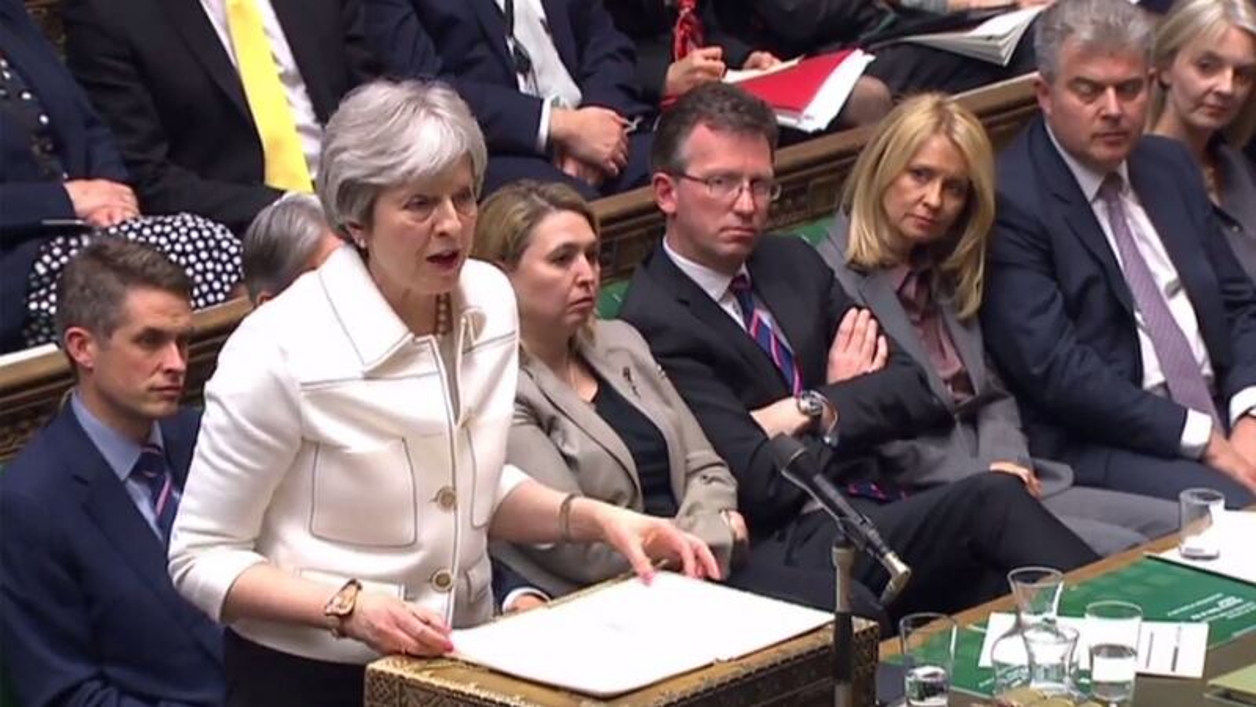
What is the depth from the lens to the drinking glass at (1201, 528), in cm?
735.2
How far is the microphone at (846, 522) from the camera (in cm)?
517.2
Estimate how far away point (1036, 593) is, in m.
6.047
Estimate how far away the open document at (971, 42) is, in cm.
1125.0
